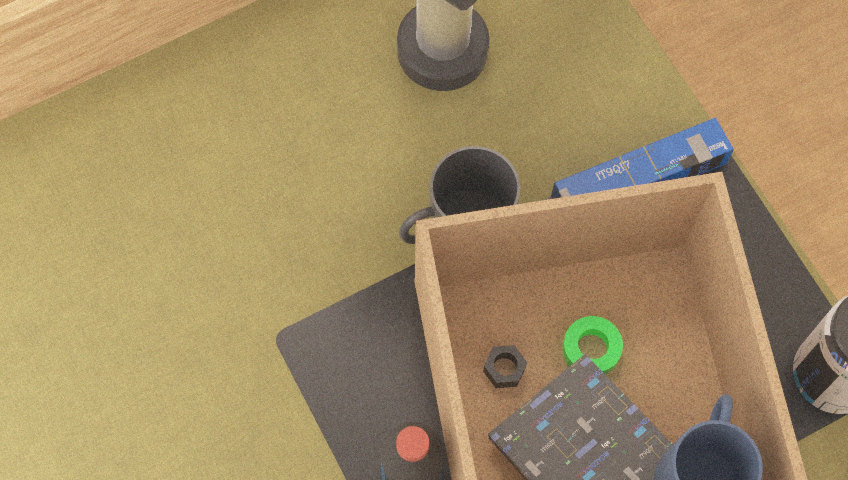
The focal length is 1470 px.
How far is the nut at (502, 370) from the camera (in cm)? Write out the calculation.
Real span ≈ 4.8 cm
Edge pixels: (495, 387), (514, 345)
Span in pixels = sqrt((514 - 495)^2 + (387 - 345)^2) = 46 px
Distance = focal length * real span / span in pixels = 1470 * 4.8 / 46 = 153.4 cm
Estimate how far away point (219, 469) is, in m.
1.48
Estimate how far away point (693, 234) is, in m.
1.52
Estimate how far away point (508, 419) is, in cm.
146.6
